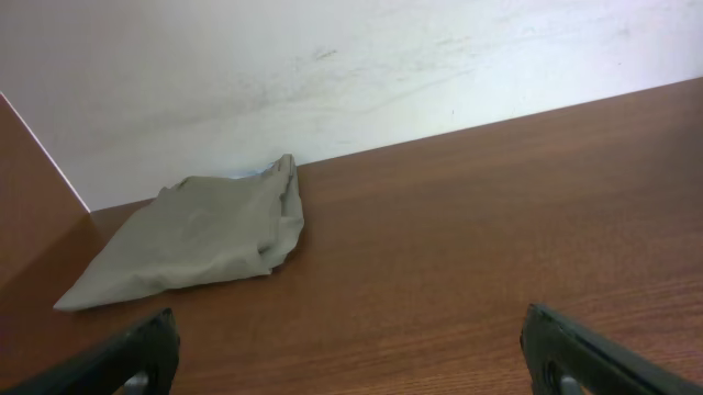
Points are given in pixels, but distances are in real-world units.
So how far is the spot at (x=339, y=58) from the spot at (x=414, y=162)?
20.1 centimetres
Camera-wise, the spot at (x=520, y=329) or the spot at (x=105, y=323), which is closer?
The spot at (x=520, y=329)
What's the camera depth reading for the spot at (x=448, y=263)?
35.1 centimetres
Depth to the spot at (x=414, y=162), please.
55.2 centimetres
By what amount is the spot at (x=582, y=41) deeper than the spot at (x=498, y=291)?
23.8 centimetres
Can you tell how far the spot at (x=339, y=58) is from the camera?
55.8 centimetres
